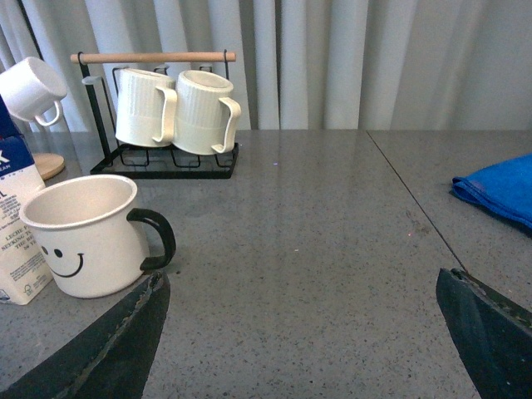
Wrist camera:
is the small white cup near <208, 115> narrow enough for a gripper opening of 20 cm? Yep
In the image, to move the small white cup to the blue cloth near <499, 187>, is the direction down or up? Down
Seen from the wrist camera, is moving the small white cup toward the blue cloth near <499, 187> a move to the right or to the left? Right
